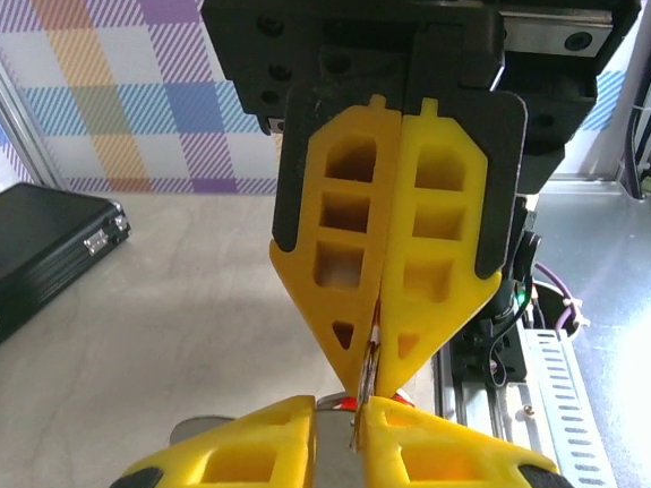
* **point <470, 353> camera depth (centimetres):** 43.9
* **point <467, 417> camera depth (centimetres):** 39.7
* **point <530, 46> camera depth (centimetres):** 11.1
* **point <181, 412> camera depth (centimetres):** 42.6
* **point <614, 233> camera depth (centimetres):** 58.5
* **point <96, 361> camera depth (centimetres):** 48.4
